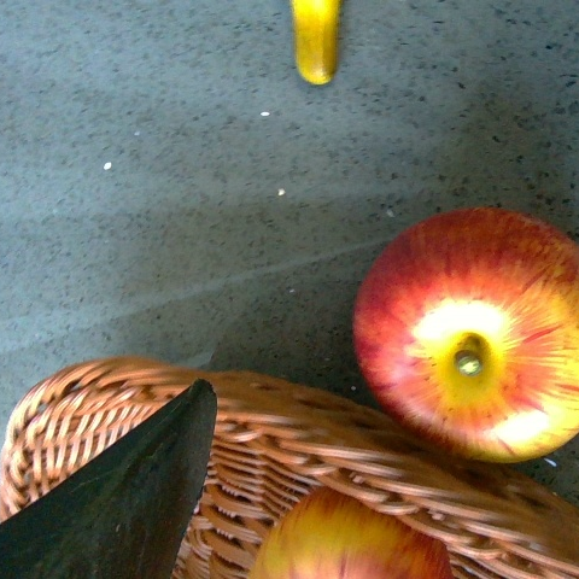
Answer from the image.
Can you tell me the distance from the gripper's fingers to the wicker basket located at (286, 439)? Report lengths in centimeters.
5.1 centimeters
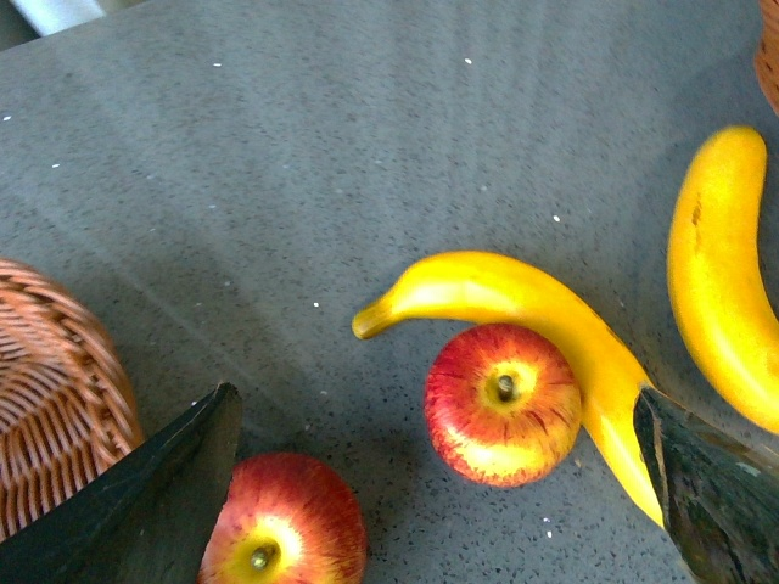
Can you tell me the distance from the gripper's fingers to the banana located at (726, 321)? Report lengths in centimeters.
20.6 centimeters
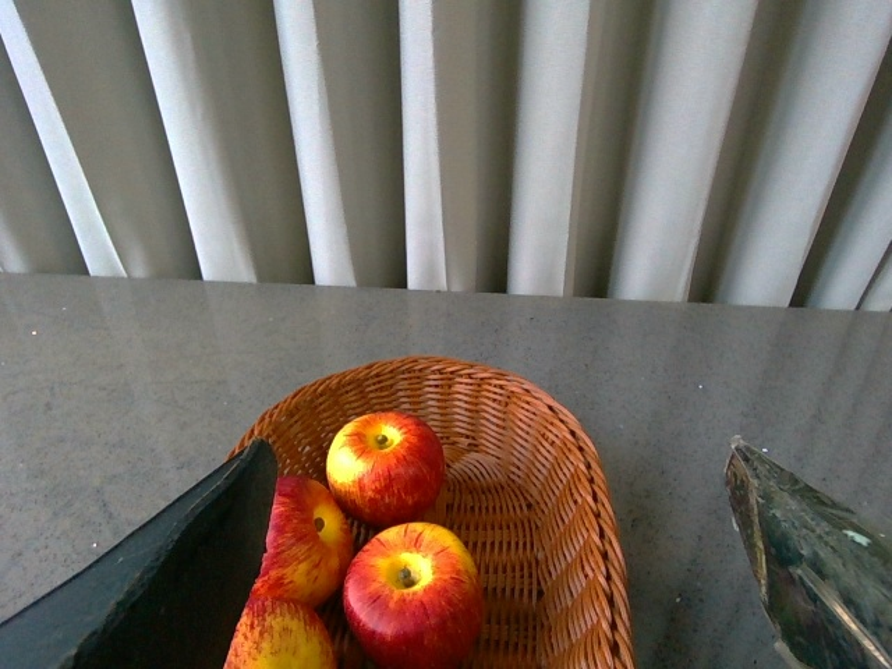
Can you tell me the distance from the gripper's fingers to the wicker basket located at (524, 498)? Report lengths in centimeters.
30.1 centimeters
